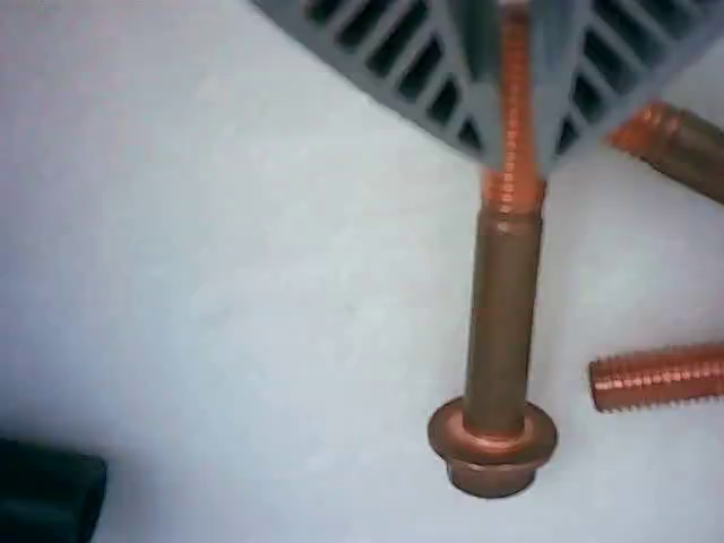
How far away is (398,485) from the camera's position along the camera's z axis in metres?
0.142

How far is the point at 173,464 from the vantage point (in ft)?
0.482

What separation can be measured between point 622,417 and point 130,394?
0.453 ft

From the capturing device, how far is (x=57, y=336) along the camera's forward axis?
15.0 cm

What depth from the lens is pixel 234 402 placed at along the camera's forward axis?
14.5 cm

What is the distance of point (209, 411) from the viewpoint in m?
0.145

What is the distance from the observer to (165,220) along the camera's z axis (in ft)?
0.488

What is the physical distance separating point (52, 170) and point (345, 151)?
86 mm

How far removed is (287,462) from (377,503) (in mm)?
27

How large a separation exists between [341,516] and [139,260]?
92 millimetres

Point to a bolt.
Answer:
[499, 339]

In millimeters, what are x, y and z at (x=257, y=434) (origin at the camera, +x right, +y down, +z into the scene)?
(-26, 47, 144)

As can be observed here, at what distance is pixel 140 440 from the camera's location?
0.148m

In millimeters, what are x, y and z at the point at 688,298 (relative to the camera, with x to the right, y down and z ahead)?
(90, 9, 138)

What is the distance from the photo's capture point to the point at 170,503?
0.145 metres
